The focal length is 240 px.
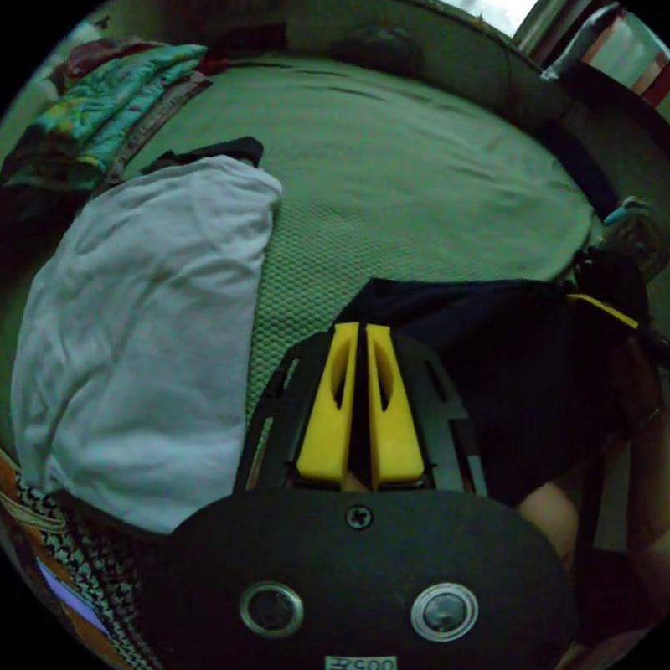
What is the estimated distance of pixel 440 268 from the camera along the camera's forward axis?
1.116 feet

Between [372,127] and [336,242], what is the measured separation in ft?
1.40

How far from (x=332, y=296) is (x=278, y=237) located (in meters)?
0.11

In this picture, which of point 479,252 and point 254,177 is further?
point 479,252

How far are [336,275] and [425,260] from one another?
15.1cm

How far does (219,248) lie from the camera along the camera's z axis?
24.2 centimetres

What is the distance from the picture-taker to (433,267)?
33.8 cm

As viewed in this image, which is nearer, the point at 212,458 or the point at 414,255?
the point at 212,458

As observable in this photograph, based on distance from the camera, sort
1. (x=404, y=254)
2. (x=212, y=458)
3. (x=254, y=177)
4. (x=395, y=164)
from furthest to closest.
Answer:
(x=395, y=164)
(x=404, y=254)
(x=254, y=177)
(x=212, y=458)

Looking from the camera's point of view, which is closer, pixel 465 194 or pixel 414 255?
pixel 414 255

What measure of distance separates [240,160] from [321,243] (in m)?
0.19

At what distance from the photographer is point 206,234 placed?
23.8 centimetres

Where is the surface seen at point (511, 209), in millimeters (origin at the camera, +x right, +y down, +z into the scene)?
(446, -333, 445)

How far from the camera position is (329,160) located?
1.240ft

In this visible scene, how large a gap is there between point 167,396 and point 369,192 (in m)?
0.42

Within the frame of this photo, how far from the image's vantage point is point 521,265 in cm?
38.8

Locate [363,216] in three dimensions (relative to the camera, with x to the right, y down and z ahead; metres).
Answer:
(0.042, -0.186, 0.340)

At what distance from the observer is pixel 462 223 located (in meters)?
0.39

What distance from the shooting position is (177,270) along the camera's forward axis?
22.6 cm

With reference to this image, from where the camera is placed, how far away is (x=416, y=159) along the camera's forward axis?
0.43 metres

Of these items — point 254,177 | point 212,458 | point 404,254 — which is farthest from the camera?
point 404,254

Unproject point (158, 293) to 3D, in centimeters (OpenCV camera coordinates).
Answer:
(-19.9, -4.6, 22.2)

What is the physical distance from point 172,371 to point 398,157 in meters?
0.57
